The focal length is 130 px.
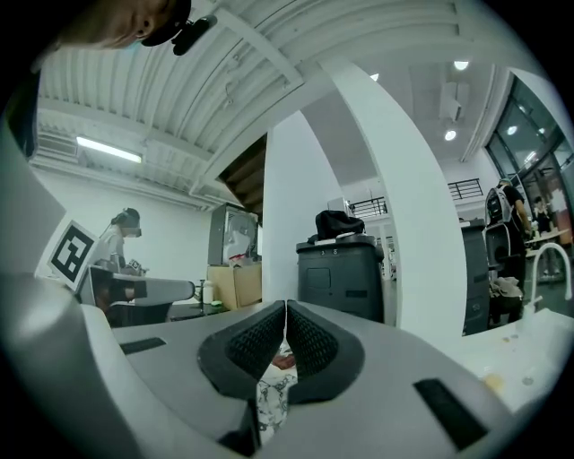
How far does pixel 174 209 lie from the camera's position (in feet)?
8.23

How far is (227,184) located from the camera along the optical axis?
2275mm

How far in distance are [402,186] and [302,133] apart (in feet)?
7.31

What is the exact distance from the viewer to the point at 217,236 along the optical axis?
66.28 inches

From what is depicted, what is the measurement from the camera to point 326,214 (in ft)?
2.92

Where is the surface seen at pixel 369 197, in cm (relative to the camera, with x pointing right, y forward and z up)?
(376.6, 555.8, 157.0)

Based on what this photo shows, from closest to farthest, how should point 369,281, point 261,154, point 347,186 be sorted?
point 369,281
point 261,154
point 347,186

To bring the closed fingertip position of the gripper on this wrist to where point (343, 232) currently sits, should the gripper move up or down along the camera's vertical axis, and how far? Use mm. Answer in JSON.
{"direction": "up", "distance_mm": 48}

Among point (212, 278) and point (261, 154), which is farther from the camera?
point (261, 154)

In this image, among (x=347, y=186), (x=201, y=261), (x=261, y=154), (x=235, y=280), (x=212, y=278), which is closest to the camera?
(x=235, y=280)

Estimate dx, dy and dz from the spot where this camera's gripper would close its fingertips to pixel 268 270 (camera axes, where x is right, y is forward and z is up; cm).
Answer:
(-13.2, 84.8, -22.6)

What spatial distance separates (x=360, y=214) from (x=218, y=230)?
5.86 meters

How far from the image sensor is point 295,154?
1.58m

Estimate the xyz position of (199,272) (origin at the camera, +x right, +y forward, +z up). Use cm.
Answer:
(-203.2, 272.9, -94.9)

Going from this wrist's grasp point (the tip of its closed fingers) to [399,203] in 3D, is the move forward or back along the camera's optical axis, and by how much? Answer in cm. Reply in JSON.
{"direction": "forward", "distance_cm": 24.4}

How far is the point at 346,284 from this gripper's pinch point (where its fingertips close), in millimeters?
719

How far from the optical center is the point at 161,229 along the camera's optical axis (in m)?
2.25

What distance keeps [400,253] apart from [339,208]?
6.001ft

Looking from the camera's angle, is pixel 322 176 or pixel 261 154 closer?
pixel 261 154

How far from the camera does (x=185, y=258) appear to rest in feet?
8.36

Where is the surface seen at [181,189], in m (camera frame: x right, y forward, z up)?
(-2.421, 2.552, 0.966)

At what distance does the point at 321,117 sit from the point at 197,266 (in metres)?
5.35

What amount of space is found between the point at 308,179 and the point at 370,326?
1.88m

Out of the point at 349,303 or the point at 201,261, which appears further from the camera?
the point at 201,261

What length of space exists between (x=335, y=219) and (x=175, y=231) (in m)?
3.22

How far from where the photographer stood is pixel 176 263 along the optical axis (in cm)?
238.1

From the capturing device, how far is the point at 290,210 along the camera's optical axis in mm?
1265
